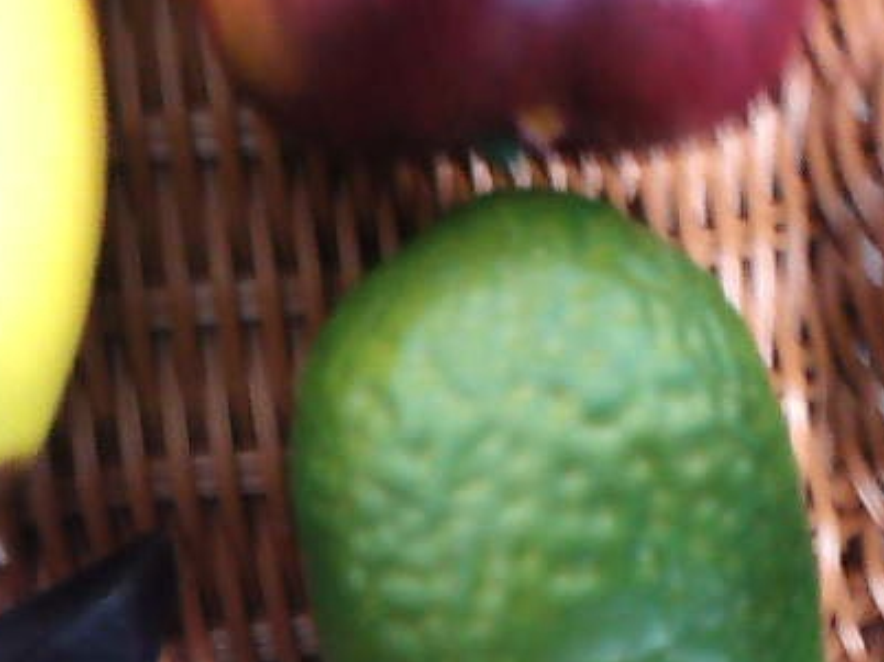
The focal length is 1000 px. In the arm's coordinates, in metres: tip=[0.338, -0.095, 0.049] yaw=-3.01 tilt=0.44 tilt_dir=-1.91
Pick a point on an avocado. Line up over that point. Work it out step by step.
Avocado: pixel (566, 535)
Going straight down, the gripper lands at: (554, 555)
Error right in the image ≈ -0.006 m
Error up in the image ≈ 0.008 m
Image right, in the arm's axes = (cos(yaw), sin(yaw)) = (cos(-3.01), sin(-3.01)) = (-0.991, -0.131)
Image up, in the arm's axes = (-sin(yaw), cos(yaw)) = (0.131, -0.991)
Move = error right × image right + error up × image up = -0.006 × (-0.991, -0.131) + 0.008 × (0.131, -0.991) = (0.007, -0.007) m
Goal = tip + move = (0.338, -0.095) + (0.007, -0.007) = (0.345, -0.102) m
Distance to move = √(0.007² + (-0.007)²) = 0.010 m
Lined up before the move (within 0.02 m)? 0.010 < 0.02, so yes
